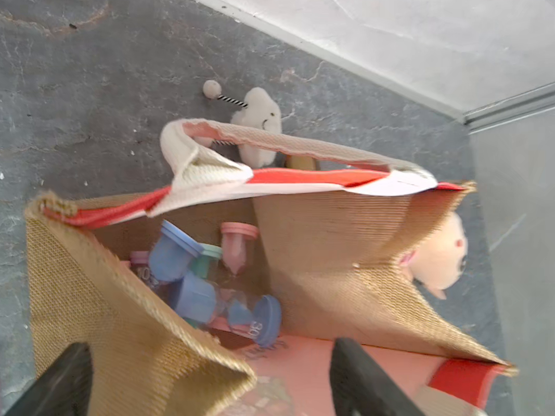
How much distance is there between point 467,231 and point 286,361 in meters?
0.56

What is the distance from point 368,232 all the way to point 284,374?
0.433 ft

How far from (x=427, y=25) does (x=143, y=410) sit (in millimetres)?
590

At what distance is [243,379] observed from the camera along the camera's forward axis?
143 millimetres

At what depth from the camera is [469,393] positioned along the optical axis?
227 mm

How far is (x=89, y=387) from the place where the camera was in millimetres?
96

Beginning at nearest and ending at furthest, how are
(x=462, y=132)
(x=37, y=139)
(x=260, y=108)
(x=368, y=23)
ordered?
(x=37, y=139)
(x=260, y=108)
(x=368, y=23)
(x=462, y=132)

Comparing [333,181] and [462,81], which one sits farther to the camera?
[462,81]

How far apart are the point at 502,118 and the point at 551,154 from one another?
0.10 m

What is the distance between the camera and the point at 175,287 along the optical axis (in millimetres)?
306

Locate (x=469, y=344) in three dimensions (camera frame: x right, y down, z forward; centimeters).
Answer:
(11.0, 7.4, 24.5)

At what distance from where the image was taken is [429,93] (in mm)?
734

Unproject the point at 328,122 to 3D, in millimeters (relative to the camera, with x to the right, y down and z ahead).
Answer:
(75, -125, 552)

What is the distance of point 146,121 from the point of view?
0.36m

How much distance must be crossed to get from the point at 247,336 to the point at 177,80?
10.90 inches

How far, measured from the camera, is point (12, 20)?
0.29 metres

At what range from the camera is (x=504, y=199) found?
0.79 m

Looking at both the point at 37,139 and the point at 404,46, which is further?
the point at 404,46

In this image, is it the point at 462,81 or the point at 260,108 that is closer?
the point at 260,108

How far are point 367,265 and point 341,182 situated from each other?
0.219 ft

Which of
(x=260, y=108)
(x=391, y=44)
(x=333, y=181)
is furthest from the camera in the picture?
(x=391, y=44)

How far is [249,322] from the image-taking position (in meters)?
0.35

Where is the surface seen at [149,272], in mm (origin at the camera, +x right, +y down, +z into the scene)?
(-118, 55, 311)
